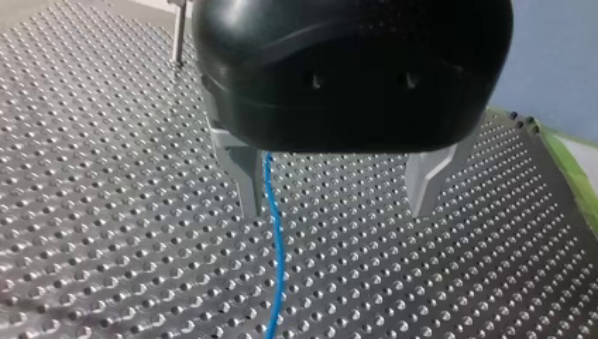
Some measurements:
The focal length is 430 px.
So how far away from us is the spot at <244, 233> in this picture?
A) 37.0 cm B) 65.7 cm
A
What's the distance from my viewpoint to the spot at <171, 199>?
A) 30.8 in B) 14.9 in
B
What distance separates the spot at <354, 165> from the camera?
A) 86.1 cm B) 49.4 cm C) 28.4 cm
B
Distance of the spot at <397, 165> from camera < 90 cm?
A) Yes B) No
A
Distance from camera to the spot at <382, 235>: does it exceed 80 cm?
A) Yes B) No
B
